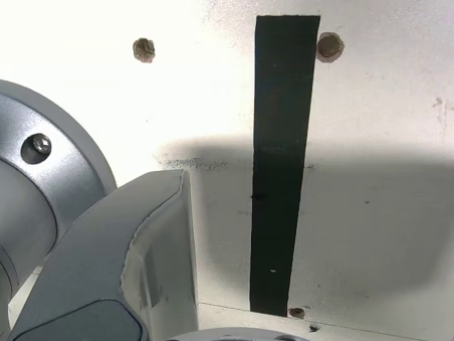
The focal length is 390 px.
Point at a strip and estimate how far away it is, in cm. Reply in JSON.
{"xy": [284, 38], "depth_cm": 12.9}
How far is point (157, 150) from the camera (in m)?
0.169
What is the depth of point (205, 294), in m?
0.219
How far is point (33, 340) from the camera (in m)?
0.069
